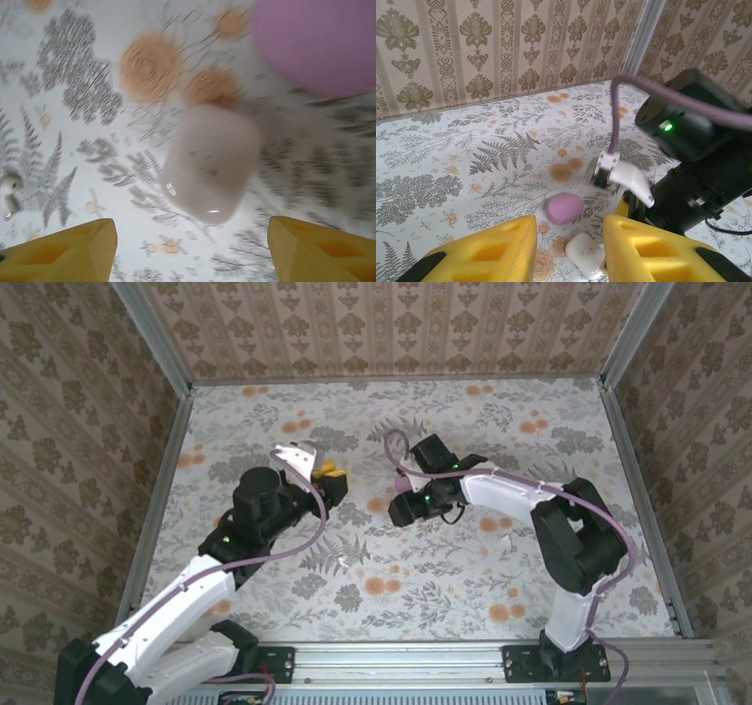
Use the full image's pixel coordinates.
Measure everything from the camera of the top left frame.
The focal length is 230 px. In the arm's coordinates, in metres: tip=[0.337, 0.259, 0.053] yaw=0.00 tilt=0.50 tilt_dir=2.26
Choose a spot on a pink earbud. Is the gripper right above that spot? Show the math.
Pink earbud: at (317, 42)
Going straight down, the gripper lands at: (215, 197)
Gap right in the picture ≈ 0.047 m
Gap up in the picture ≈ 0.073 m
Picture right, in the arm's axes = (cos(yaw), sin(yaw)) = (cos(0.00), sin(0.00)) = (1.000, 0.000)
Picture up, in the arm's axes = (-sin(yaw), cos(yaw)) = (0.000, 1.000)
Move = gap right * picture right + gap up * picture up = 0.047 * (1.000, 0.000) + 0.073 * (0.000, 1.000) = (0.047, 0.073) m
Goal = tip + move = (0.337, 0.259) + (0.047, 0.073) = (0.384, 0.332) m
Length of the move = sqrt(0.047^2 + 0.073^2) = 0.087 m
Lined up (within 0.02 m)? 0.087 >= 0.02, so no
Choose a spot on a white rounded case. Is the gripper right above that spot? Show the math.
White rounded case: at (212, 165)
Going straight down, the gripper lands at: (215, 197)
Gap right in the picture ≈ 0.003 m
Gap up in the picture ≈ 0.022 m
Picture right, in the arm's axes = (cos(yaw), sin(yaw)) = (cos(0.00), sin(0.00)) = (1.000, 0.000)
Picture up, in the arm's axes = (-sin(yaw), cos(yaw)) = (0.000, 1.000)
Move = gap right * picture right + gap up * picture up = 0.003 * (1.000, 0.000) + 0.022 * (0.000, 1.000) = (0.003, 0.022) m
Goal = tip + move = (0.337, 0.259) + (0.003, 0.022) = (0.340, 0.281) m
Length of the move = sqrt(0.003^2 + 0.022^2) = 0.022 m
Lined up (within 0.02 m)? 0.022 >= 0.02, so no
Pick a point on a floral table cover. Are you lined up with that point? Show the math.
Floral table cover: at (76, 76)
Going straight down, the gripper lands at: (215, 197)
Gap right in the picture ≈ -0.096 m
Gap up in the picture ≈ 0.077 m
Picture right, in the arm's axes = (cos(yaw), sin(yaw)) = (cos(0.00), sin(0.00)) = (1.000, 0.000)
Picture up, in the arm's axes = (-sin(yaw), cos(yaw)) = (0.000, 1.000)
Move = gap right * picture right + gap up * picture up = -0.096 * (1.000, 0.000) + 0.077 * (0.000, 1.000) = (-0.096, 0.077) m
Goal = tip + move = (0.337, 0.259) + (-0.096, 0.077) = (0.241, 0.336) m
Length of the move = sqrt((-0.096)^2 + 0.077^2) = 0.123 m
Lined up (within 0.02 m)? 0.123 >= 0.02, so no
